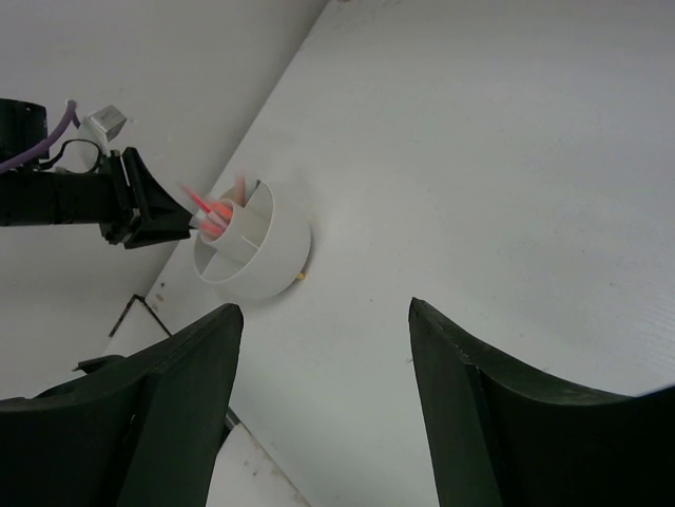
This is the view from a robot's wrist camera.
Question: Report the depth difference of pixel (37, 162) with respect to pixel (460, 391). Measure in millimeters. Return JSON.
Answer: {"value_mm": 322}

Question: Between pixel (244, 66) and pixel (189, 123), how far is it? Measure in millimeters. Return JSON.
Answer: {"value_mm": 152}

Question: What distance is pixel (244, 66) from the camera at? Measure in millimeters. Return JSON.
Answer: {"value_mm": 778}

Question: is pixel (216, 221) behind pixel (189, 123) depth-wise
Return JSON.
Answer: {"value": false}

Question: Quick one: pixel (609, 287) or pixel (576, 72), which is farther out from the camera? Return JSON.
Answer: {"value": "pixel (576, 72)"}

